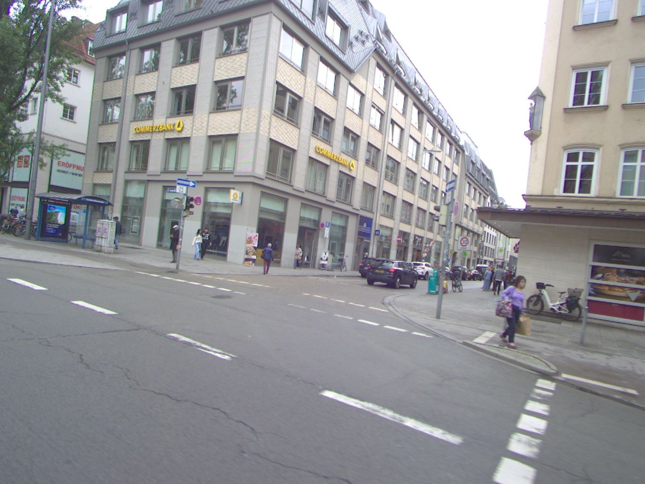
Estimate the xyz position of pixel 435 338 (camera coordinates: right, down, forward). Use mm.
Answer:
(2452, 2020, 8503)

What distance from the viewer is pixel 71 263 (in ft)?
47.1

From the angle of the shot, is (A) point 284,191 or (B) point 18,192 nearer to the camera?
(A) point 284,191

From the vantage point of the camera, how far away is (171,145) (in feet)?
92.8

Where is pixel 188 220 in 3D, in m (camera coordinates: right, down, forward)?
(-8.69, -1.30, 26.30)

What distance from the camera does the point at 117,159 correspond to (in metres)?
30.9

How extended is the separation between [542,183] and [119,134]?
29.0 meters

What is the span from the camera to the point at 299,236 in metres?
28.6

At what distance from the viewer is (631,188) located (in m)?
13.8

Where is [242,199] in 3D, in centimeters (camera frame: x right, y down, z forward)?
(-469, -242, 2367)

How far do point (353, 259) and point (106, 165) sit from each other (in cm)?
2097

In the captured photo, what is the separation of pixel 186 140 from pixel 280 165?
7.11 metres

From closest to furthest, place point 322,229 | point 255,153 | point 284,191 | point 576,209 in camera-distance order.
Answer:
point 576,209
point 255,153
point 284,191
point 322,229

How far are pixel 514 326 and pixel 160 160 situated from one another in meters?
25.9

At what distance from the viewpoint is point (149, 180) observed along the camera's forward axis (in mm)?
28641

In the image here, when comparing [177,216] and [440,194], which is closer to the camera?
[177,216]

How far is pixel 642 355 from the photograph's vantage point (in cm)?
850

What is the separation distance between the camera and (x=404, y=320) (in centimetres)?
1048

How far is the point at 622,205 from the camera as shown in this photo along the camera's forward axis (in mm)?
13434

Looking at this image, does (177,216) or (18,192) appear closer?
(177,216)

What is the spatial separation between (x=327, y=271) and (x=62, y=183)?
94.3 feet

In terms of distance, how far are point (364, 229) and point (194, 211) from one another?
15036mm

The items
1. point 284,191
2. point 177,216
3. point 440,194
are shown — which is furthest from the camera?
point 440,194
